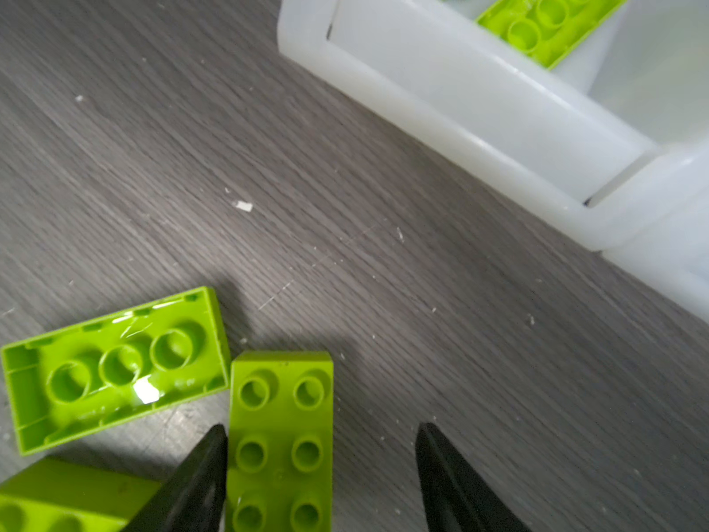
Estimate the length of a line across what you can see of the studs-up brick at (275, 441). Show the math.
Actual size: about 3.1 cm
Edge pixels: (228, 441), (333, 442)
Apparent size = sqrt((333 - 228)^2 + (442 - 441)^2) = 105 px
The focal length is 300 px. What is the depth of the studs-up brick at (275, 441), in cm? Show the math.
Depth = focal length * actual size / apparent size = 300 * 3.1 / 105 = 8.9 cm
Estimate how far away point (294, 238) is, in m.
0.115
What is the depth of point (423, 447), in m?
0.088
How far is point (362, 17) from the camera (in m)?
0.081
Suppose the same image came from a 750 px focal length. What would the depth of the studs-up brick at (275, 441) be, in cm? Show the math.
Depth = focal length * actual size / apparent size = 750 * 3.1 / 105 = 22.1 cm
